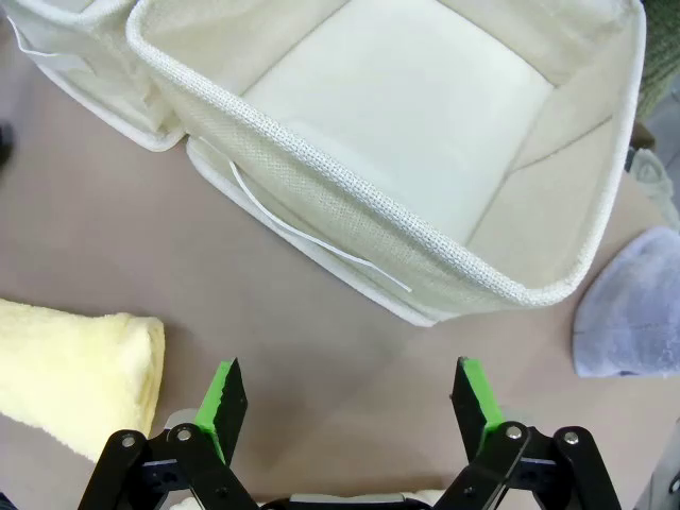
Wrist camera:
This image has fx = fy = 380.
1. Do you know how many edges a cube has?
A cube has 12 edges.
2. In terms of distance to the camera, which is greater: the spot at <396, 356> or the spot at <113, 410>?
the spot at <396, 356>
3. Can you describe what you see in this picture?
Your black gripper with green-lined fingers is open over a light brownish surface, with cream fabric baskets ahead, a folded yellow cloth on the left and a pale blue cloth on the right.
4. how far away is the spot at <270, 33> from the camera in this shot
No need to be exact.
23 centimetres
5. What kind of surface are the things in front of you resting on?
A plain, light brownish surface
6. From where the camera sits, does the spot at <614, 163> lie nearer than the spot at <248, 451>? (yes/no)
yes
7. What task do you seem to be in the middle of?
I seem to be tidying folded cloths into a fabric basket.
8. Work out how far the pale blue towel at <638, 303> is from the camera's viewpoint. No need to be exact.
20 centimetres
